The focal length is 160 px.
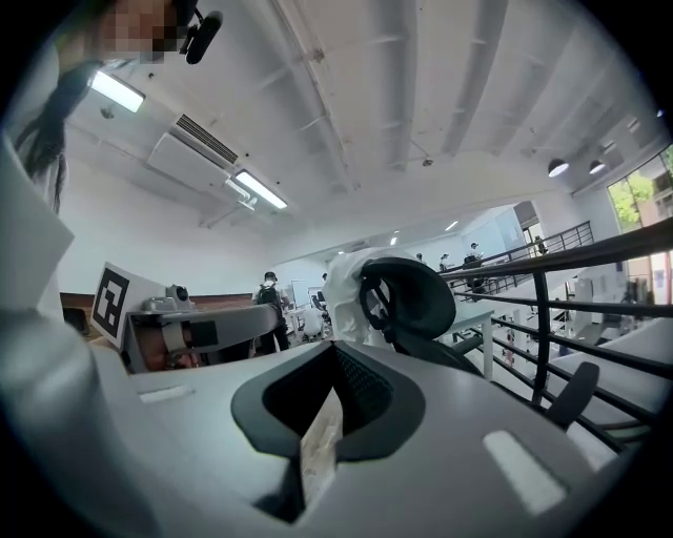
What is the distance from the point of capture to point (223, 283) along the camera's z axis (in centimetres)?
281.0

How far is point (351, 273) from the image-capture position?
335 millimetres

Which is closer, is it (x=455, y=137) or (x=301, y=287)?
(x=455, y=137)

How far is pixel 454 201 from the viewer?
3.139 m

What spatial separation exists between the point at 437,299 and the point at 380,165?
368.2 centimetres

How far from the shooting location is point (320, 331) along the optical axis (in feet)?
11.993

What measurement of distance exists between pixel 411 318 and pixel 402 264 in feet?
0.362

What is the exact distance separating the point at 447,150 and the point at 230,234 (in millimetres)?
5315

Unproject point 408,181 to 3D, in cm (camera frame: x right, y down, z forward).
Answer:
(179.9, -204.9, 342.4)

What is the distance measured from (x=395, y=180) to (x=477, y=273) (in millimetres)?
3291

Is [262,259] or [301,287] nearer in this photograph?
[262,259]

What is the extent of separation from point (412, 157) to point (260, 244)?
424.8cm

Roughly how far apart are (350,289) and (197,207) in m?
3.536

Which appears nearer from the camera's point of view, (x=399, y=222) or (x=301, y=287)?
(x=399, y=222)

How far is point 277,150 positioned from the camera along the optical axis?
2.149 m

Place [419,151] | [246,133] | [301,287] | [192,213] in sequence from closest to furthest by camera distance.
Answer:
[246,133], [192,213], [419,151], [301,287]

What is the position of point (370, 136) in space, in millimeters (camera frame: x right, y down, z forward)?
(626, -2249, 2294)

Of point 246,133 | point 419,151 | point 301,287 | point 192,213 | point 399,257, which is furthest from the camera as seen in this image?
point 301,287

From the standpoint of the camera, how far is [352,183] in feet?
10.827

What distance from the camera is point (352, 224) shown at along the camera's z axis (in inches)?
144.74

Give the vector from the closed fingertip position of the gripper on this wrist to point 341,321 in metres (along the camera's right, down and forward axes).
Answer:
(0.023, 0.082, 0.266)

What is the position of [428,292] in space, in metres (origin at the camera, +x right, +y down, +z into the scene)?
(0.158, 0.047, 0.245)

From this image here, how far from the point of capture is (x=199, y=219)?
243.7 centimetres

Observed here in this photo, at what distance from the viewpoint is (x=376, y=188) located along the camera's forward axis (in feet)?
11.777

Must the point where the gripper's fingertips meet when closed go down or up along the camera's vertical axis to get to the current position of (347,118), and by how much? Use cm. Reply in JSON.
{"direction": "up", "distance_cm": 227.1}

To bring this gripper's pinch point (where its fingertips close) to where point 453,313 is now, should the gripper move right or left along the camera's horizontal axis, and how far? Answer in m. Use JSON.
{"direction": "right", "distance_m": 0.190}

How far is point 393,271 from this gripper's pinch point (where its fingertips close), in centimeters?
21.4
